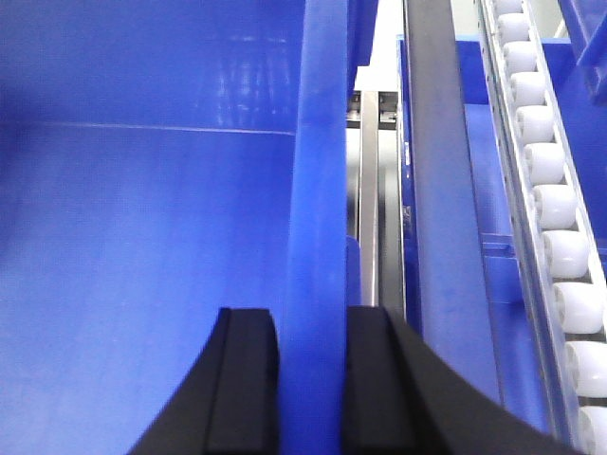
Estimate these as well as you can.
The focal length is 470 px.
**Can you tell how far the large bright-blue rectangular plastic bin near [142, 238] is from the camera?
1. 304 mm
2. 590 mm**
1

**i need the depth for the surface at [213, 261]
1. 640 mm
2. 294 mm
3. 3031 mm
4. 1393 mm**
2

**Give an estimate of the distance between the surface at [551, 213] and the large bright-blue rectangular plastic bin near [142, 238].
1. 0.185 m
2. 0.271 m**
2

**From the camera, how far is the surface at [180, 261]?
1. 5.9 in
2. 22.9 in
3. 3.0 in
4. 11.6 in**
4

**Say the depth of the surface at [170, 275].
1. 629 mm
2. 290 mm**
2

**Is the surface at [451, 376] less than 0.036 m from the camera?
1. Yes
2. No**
2

